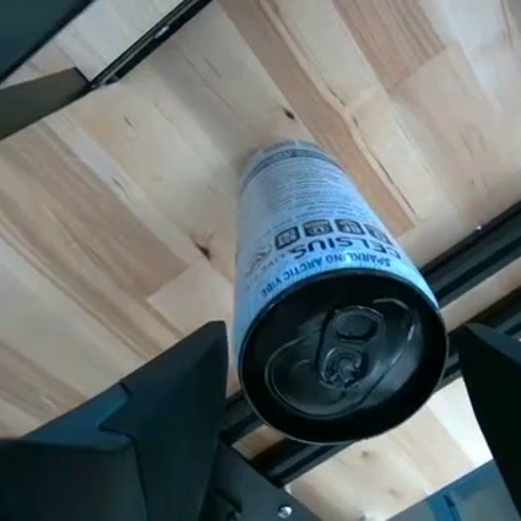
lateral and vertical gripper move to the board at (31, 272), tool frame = left: 0.167 m; down: 0.041 m
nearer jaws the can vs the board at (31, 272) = the can
